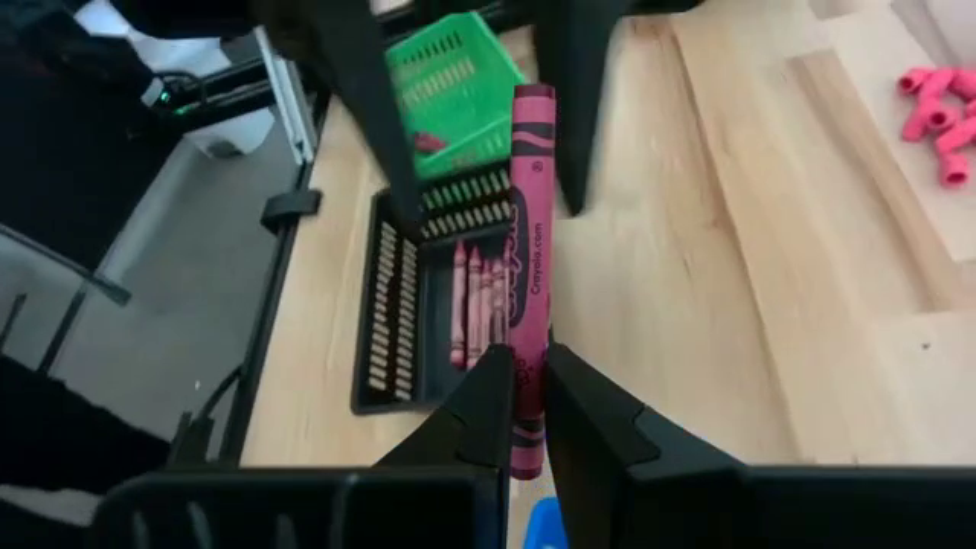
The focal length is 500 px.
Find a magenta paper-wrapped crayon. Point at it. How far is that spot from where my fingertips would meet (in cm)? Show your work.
Where the fingertips would meet: at (531, 362), depth ≈ 10.9 cm
Magenta paper-wrapped crayon: at (534, 105), depth ≈ 9.1 cm
Ahead = object depth − fingertip depth = 9.1 − 10.9 = -1.8 cm
Right of the fingertips ≈ -0.1 cm
Down from the fingertips ≈ -5.0 cm
Distance = √(ahead² + right² + down²) = √((-1.8)² + (-0.1)² + (-5.0)²) = 5.3 cm
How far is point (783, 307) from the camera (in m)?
0.27
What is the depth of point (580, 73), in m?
0.12
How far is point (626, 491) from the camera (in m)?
0.06
